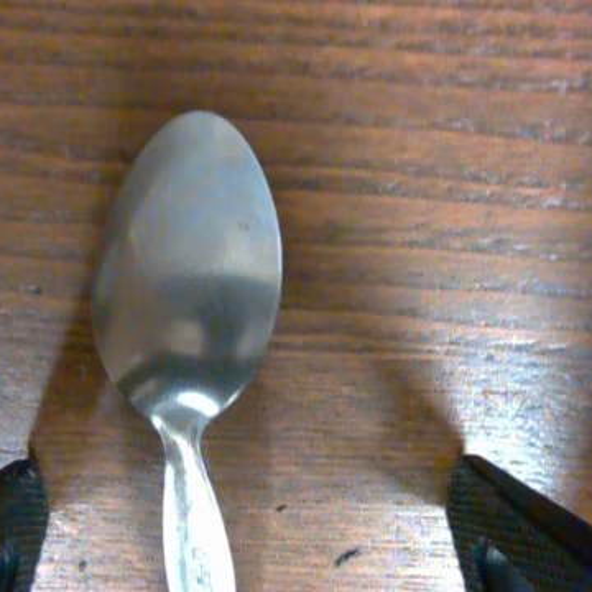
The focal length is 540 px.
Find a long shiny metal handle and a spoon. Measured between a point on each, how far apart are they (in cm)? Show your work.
Long shiny metal handle: pixel (196, 515), depth ≈ 8.7 cm
Spoon: pixel (189, 273), depth ≈ 7.7 cm
Offset across the image ≈ 3.9 cm
Depth offset = 8.7 − 7.7 = 1.0 cm
Distance = √(offset across the image² + depth offset²) = √(3.9² + 1.0²) = 4.0 cm
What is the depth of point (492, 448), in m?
0.095
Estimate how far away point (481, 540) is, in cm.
8.3
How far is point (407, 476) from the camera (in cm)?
9.6
